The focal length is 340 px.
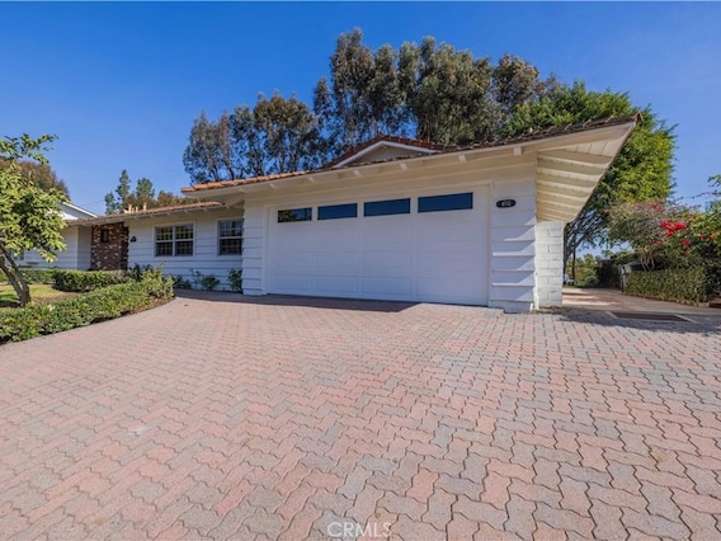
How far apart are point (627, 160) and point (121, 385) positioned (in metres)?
24.6

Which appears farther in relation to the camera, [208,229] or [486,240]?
[208,229]

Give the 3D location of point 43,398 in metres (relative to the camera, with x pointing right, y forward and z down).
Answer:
(-3.16, 3.34, 1.27)

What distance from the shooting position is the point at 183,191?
9451 millimetres

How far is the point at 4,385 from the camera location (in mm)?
3719

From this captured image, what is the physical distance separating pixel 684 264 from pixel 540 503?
12.5 meters

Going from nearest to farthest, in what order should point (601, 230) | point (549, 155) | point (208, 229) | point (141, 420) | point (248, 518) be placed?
1. point (248, 518)
2. point (141, 420)
3. point (549, 155)
4. point (208, 229)
5. point (601, 230)

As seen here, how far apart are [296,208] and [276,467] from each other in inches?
320

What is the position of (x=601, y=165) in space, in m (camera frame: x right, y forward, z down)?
(4.42, 6.37, -1.93)

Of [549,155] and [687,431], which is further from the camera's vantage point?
[549,155]

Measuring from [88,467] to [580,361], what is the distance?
15.0ft

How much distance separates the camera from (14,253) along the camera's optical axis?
22.9ft

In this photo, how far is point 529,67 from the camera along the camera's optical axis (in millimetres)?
20783

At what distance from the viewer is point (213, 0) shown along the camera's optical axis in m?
9.43

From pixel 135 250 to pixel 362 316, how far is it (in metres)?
13.0

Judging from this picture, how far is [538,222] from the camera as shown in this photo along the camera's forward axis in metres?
11.2

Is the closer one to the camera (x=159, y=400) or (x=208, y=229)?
(x=159, y=400)

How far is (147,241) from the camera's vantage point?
1435 cm

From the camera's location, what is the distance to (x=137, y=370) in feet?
13.1

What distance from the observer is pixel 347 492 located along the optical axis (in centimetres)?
187

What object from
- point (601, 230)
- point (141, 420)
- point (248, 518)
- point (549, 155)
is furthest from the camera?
point (601, 230)

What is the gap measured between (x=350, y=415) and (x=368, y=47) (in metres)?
23.2

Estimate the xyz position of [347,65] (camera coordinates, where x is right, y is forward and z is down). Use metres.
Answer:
(-0.84, 20.99, -12.62)
